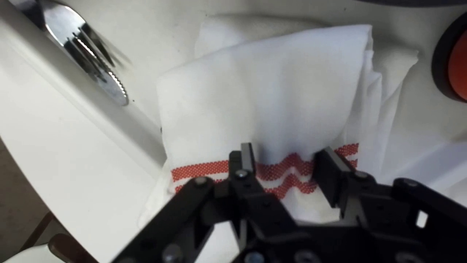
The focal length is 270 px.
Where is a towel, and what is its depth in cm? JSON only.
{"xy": [279, 88], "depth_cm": 15.6}
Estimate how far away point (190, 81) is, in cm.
16.7
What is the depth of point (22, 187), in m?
1.135
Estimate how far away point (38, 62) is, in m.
0.195
